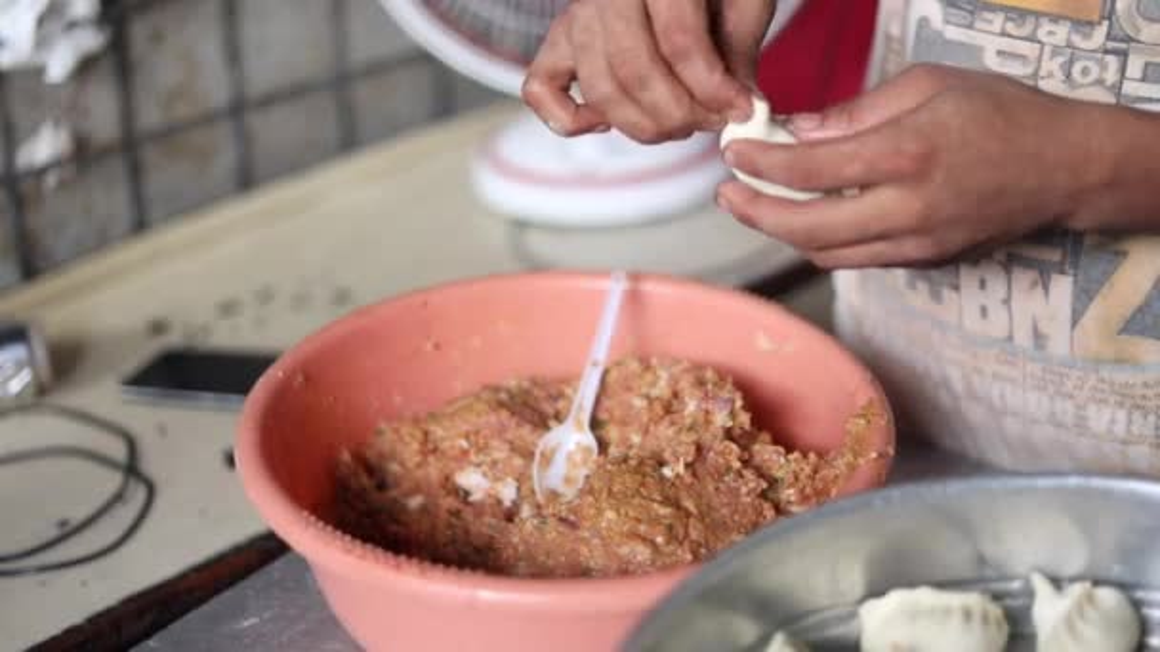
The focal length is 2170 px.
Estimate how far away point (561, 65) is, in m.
1.235
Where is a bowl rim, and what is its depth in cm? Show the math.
Location: (476, 580)
Endpoints: (252, 500), (893, 420)
Size in the image = √((893 - 252)² + (500 - 420)²) = 646 px
Actual size ≈ 32.2 cm
Depth = focal length × actual size / size in the image = 2170 × 32.2 / 646 = 108.2 cm
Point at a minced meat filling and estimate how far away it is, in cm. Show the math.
Location: (624, 500)
Endpoints: (338, 492), (865, 458)
Size in the image = √((865 - 338)² + (492 - 458)²) = 528 px
Actual size ≈ 29.9 cm
Depth = focal length × actual size / size in the image = 2170 × 29.9 / 528 = 122.9 cm
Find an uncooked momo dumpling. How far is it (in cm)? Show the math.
Location: (767, 136)
Endpoints: (754, 98), (785, 197)
Size in the image = √((785 - 754)² + (197 - 98)²) = 104 px
Actual size ≈ 5.5 cm
Depth = focal length × actual size / size in the image = 2170 × 5.5 / 104 = 114.8 cm
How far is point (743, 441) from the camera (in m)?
1.234
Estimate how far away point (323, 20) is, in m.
1.832
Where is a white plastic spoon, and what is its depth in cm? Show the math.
Location: (577, 429)
Endpoints: (542, 500), (624, 273)
Size in the image = √((624 - 542)² + (500 - 273)²) = 241 px
Actual size ≈ 13.9 cm
Depth = focal length × actual size / size in the image = 2170 × 13.9 / 241 = 125.2 cm
